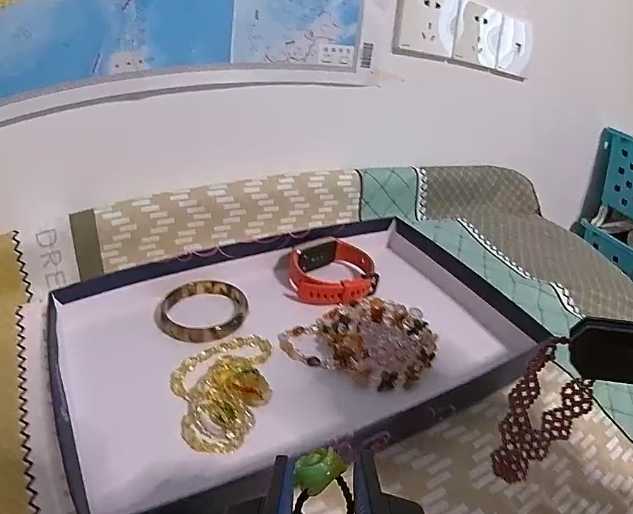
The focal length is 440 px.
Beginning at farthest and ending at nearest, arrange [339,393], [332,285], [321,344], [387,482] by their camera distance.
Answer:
[332,285]
[321,344]
[339,393]
[387,482]

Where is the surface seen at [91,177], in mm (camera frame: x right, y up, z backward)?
(-193, 79, -341)

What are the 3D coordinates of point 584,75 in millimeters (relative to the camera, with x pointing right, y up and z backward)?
(468, 360, -630)

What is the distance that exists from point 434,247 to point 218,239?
0.198 meters

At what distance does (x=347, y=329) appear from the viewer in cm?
27.5

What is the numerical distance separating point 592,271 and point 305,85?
36.8cm

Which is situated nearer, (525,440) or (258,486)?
(525,440)

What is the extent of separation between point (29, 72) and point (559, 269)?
537mm

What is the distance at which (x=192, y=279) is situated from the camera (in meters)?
0.314

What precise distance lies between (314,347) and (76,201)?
0.247 m

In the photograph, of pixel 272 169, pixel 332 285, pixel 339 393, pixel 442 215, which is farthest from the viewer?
pixel 442 215

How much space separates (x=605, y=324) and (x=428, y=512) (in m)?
0.125

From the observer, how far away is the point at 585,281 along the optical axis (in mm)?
407

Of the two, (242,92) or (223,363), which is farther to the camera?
(242,92)

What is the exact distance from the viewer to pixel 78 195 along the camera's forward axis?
340 millimetres

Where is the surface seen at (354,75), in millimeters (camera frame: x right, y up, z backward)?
(39, 196, -433)

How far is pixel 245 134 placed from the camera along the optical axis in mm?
405

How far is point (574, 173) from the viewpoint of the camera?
75.4cm

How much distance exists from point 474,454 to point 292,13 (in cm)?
39.2

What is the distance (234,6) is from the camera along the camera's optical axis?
0.338 meters

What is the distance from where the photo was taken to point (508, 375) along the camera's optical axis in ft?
0.821

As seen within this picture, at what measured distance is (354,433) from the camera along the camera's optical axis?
7.20 inches

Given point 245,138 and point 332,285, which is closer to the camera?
point 332,285
